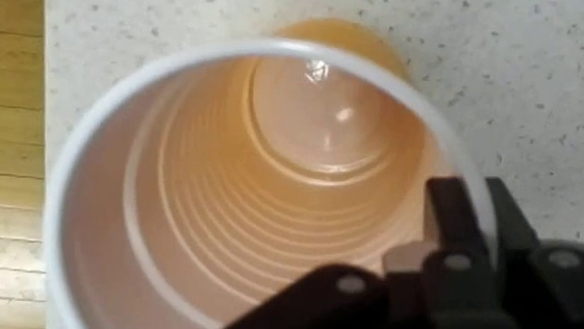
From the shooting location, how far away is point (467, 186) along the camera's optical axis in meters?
0.15

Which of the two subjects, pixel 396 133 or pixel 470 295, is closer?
pixel 470 295

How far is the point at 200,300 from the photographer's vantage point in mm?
205

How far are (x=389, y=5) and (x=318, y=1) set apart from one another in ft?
0.08

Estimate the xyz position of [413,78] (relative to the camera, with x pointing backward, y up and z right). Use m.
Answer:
(-0.261, 0.030, 0.042)

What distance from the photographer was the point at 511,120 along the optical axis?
26.8 cm

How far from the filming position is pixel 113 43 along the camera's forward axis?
254 millimetres

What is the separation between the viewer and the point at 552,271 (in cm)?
12.2

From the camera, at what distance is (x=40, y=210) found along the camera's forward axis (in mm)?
1266

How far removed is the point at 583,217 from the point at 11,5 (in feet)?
3.31

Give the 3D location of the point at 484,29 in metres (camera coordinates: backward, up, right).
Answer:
(-0.254, 0.046, 0.065)

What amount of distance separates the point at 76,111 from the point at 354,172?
9.8 centimetres

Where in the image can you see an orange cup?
(198, 198)

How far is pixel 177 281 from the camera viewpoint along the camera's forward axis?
0.20 m

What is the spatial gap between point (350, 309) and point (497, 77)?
169mm

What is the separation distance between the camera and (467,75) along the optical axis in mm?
261

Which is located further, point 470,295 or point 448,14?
point 448,14
